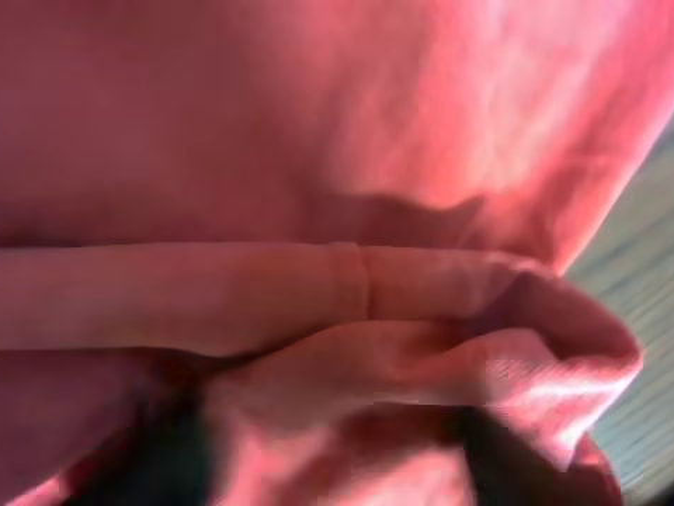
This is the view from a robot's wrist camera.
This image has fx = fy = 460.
(1) Distance of the spot at pixel <417, 141> from the lens? (Unit: inches)
Solution: 3.9
(2) How much extra distance from the camera does the spot at pixel <648, 453> have compared with the spot at pixel <302, 367>? (Unit: inches)
Solution: 3.2
(3) I'm checking: the spot at pixel <530, 127> further than 2 in from the camera?
Solution: Yep
(4) Depth of the spot at pixel <159, 214> from the viewer? (Unit: inches)
Solution: 3.5
